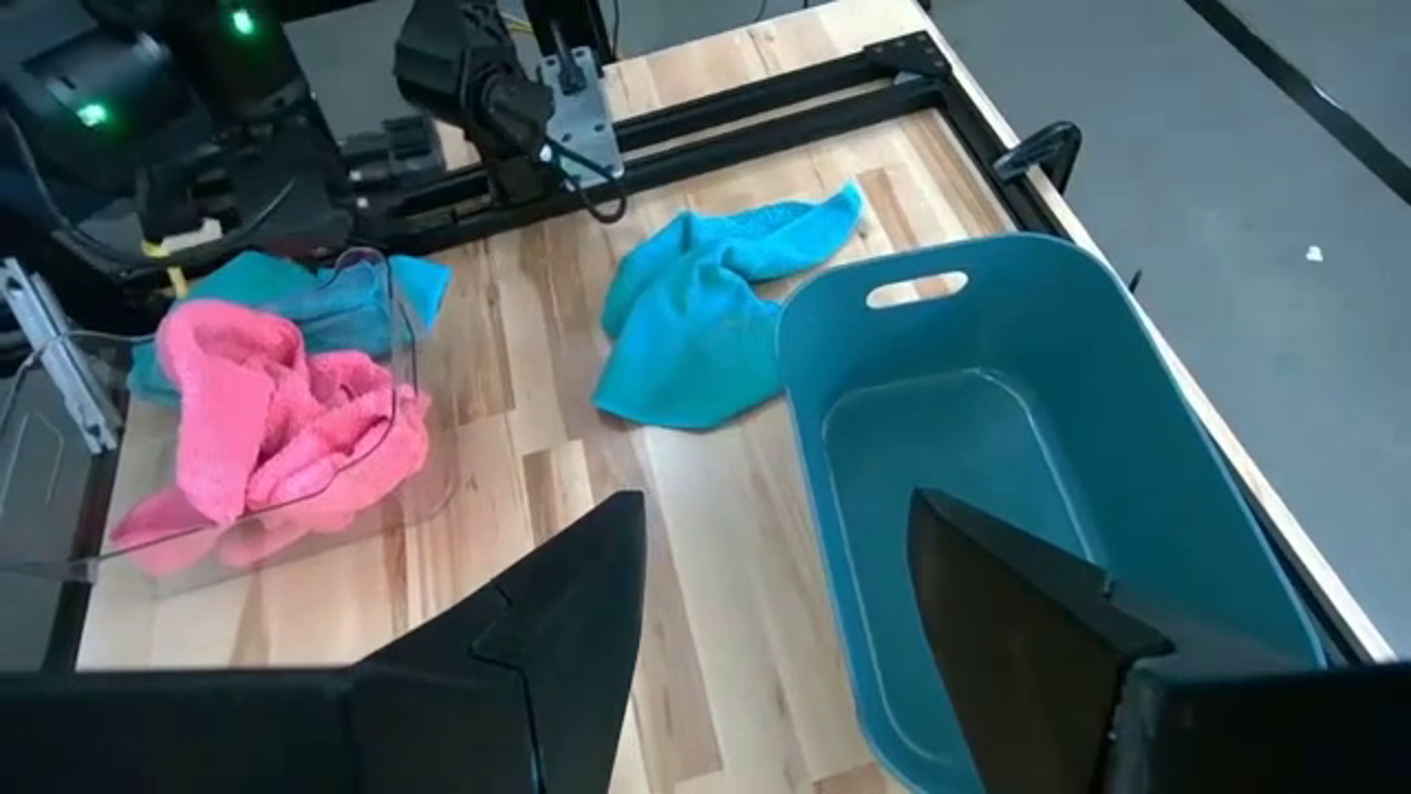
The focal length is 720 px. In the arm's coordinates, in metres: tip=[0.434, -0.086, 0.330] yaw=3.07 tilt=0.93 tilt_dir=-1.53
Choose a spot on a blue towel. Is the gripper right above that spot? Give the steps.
Blue towel: at (688, 323)
Where the gripper would land: (821, 756)
Error right in the picture ≈ -0.073 m
Error up in the picture ≈ 0.265 m
Picture right, in the arm's axes = (cos(yaw), sin(yaw)) = (cos(3.07), sin(3.07)) = (-0.997, 0.072)
Picture up, in the arm's axes = (-sin(yaw), cos(yaw)) = (-0.072, -0.997)
Move = error right × picture right + error up × picture up = -0.073 × (-0.997, 0.072) + 0.265 × (-0.072, -0.997) = (0.054, -0.269) m
Goal = tip + move = (0.434, -0.086) + (0.054, -0.269) = (0.488, -0.355) m
Length of the move = √(0.054² + (-0.269)²) = 0.274 m
Lined up (within 0.02 m)? 0.274 ≥ 0.02, so no
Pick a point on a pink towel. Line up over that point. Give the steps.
Pink towel: at (300, 433)
Where the gripper would land: (821, 756)
Error right in the picture ≈ -0.307 m
Error up in the picture ≈ 0.171 m
Picture right, in the arm's axes = (cos(yaw), sin(yaw)) = (cos(3.07), sin(3.07)) = (-0.997, 0.072)
Picture up, in the arm's axes = (-sin(yaw), cos(yaw)) = (-0.072, -0.997)
Move = error right × picture right + error up × picture up = -0.307 × (-0.997, 0.072) + 0.171 × (-0.072, -0.997) = (0.294, -0.193) m
Goal = tip + move = (0.434, -0.086) + (0.294, -0.193) = (0.728, -0.279) m
Length of the move = √(0.294² + (-0.193)²) = 0.352 m
Lined up before moving (within 0.02 m)? 0.352 ≥ 0.02, so no
